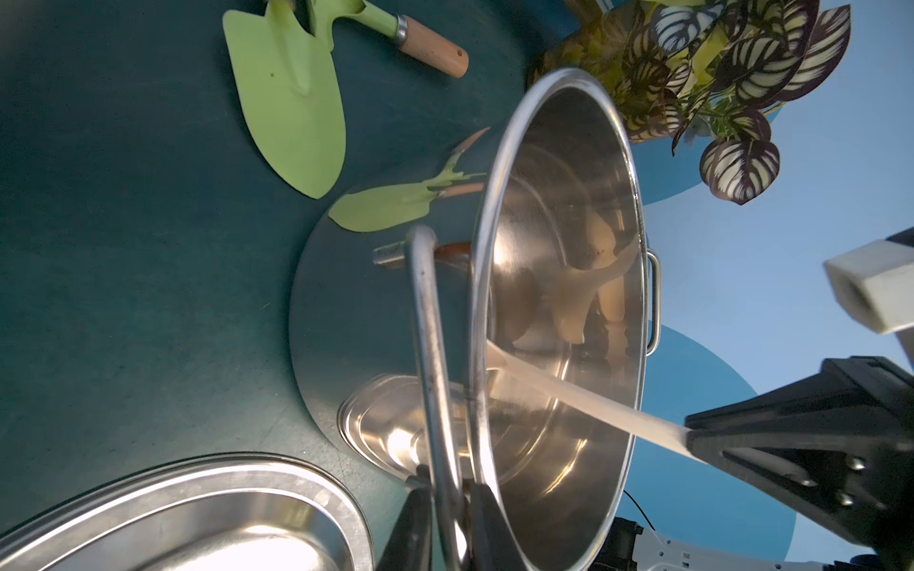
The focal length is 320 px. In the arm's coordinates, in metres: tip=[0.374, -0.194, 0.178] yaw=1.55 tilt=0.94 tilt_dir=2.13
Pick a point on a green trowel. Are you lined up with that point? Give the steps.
Green trowel: at (281, 58)
Spot straight below the gripper: (453, 477)
Offset right in the picture ≈ 0.011 m (as if seen from straight overhead; perspective puts the point's pixel left of the landing spot)
Offset up in the picture ≈ 0.193 m
Picture right, in the arm's axes = (cos(yaw), sin(yaw)) = (cos(1.55), sin(1.55)) = (0.021, 1.000)
Picture up, in the arm's axes = (-sin(yaw), cos(yaw)) = (-1.000, 0.021)
Move = offset right · picture right + offset up · picture up = 0.011 · (0.021, 1.000) + 0.193 · (-1.000, 0.021) = (-0.193, 0.015) m
New position = tip + move = (0.374, -0.194) + (-0.193, 0.015) = (0.181, -0.179) m
Distance to move = √((-0.193)² + 0.015²) = 0.194 m
Lined up (within 0.02 m)? 0.194 ≥ 0.02, so no
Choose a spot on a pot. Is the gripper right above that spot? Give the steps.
Pot: at (550, 217)
Spot straight below the gripper: (453, 477)
Offset right in the picture ≈ 0.194 m
Offset up in the picture ≈ 0.114 m
Picture right, in the arm's axes = (cos(yaw), sin(yaw)) = (cos(1.55), sin(1.55)) = (0.021, 1.000)
Picture up, in the arm's axes = (-sin(yaw), cos(yaw)) = (-1.000, 0.021)
Move = offset right · picture right + offset up · picture up = 0.194 · (0.021, 1.000) + 0.114 · (-1.000, 0.021) = (-0.110, 0.196) m
New position = tip + move = (0.374, -0.194) + (-0.110, 0.196) = (0.264, 0.002) m
Distance to move = √((-0.110)² + 0.196²) = 0.225 m
Lined up (within 0.02 m)? 0.225 ≥ 0.02, so no
